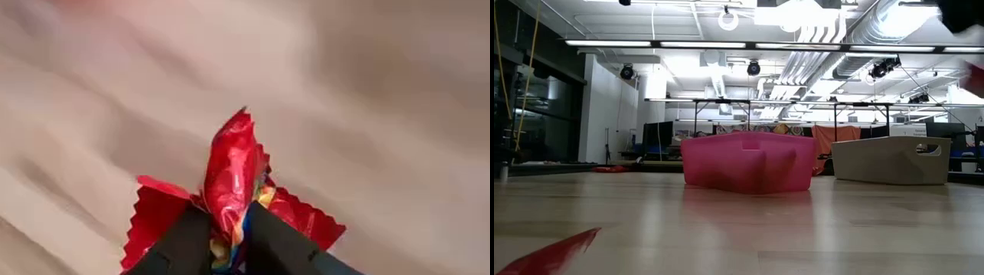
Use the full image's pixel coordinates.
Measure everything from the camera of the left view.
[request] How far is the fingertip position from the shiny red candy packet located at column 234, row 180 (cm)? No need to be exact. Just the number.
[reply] 2
